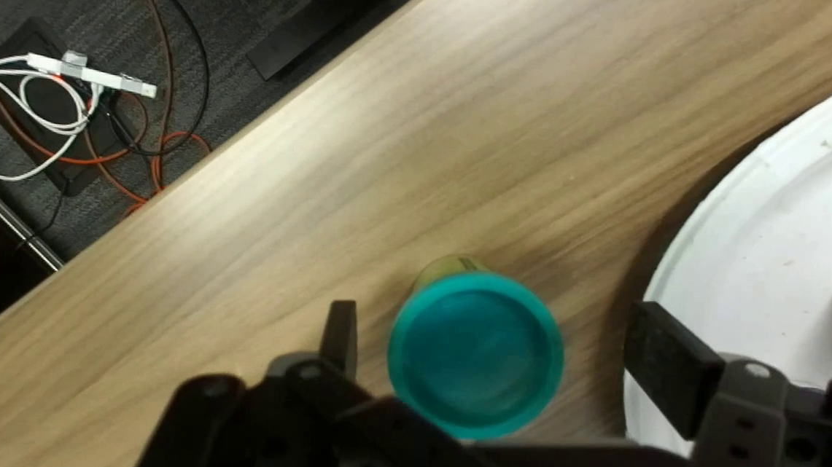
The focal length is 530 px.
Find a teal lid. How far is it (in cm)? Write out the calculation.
Location: (475, 354)
Edges: (399, 310), (552, 398)
Apparent size = √((552 − 399)² + (398 − 310)²) = 177 px
Real size ≈ 5.2 cm
Distance from the camera = focal length × real size / apparent size = 530 × 5.2 / 177 = 15.6 cm
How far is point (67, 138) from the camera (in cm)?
126.3
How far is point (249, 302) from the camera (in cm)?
21.0
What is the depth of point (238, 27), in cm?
119.9
